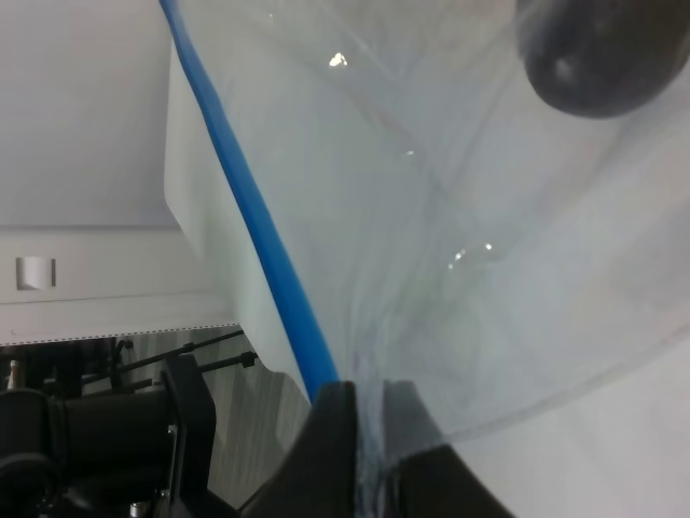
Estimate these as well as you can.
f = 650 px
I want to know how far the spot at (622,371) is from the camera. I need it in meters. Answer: 0.245
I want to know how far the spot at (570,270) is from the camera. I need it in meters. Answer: 0.270
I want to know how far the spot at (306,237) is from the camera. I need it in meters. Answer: 0.462
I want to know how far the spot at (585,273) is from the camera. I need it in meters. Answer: 0.264
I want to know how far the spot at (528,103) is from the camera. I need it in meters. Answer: 0.292
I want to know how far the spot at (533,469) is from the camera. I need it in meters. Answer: 0.284
